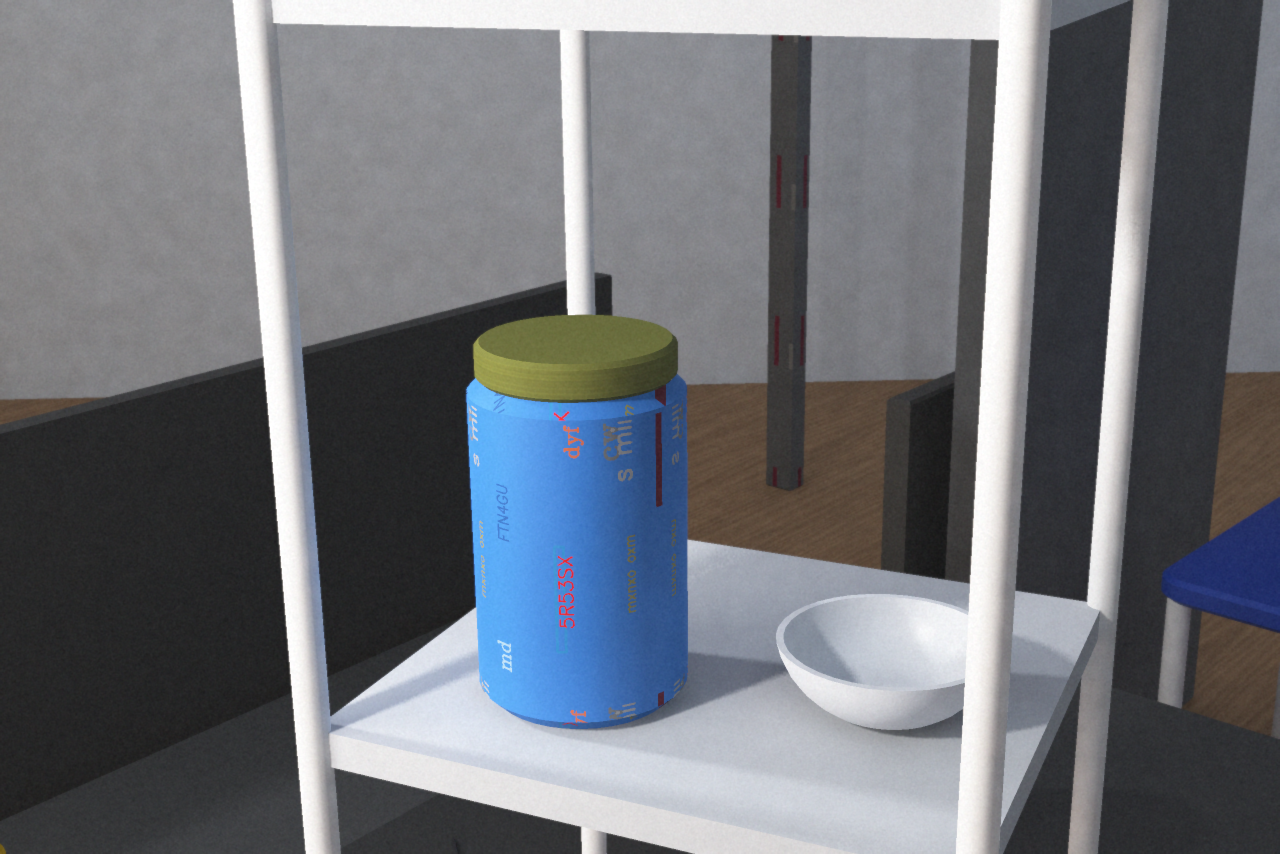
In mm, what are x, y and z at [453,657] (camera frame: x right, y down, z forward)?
(-81, 100, 715)

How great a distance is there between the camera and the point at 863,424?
13.126 ft

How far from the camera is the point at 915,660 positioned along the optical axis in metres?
0.688

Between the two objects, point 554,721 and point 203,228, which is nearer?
point 554,721

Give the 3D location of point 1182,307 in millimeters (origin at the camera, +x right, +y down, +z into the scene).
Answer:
(751, -165, 2284)

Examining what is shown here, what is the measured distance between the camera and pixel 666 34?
4.070 m

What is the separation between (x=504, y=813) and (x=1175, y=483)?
1514mm

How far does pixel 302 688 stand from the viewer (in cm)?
64.1

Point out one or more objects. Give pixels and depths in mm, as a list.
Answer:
- jar (579, 518): 618 mm

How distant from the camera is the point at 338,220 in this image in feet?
13.717

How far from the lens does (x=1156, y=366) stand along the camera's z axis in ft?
7.397

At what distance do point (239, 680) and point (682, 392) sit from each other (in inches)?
32.71

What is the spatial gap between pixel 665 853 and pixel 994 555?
2.181 feet

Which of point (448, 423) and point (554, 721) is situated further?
point (448, 423)

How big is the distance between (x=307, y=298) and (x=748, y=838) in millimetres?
3795

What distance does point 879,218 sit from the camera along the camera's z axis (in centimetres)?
423.0

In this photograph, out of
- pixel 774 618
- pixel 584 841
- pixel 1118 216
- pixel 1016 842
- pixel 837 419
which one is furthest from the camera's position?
pixel 837 419

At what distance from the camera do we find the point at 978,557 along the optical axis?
1.669 feet
